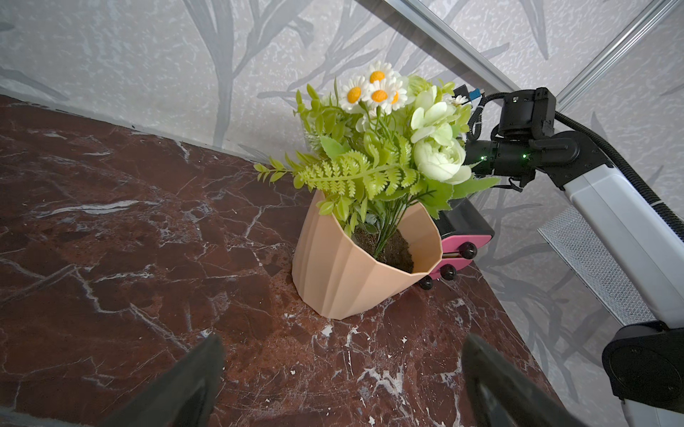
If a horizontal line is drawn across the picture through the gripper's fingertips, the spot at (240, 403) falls below it.
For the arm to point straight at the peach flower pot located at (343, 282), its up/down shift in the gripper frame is 12.2 cm down.
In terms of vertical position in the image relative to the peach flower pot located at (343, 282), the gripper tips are further down.
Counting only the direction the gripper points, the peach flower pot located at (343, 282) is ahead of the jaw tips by 17.0 cm.
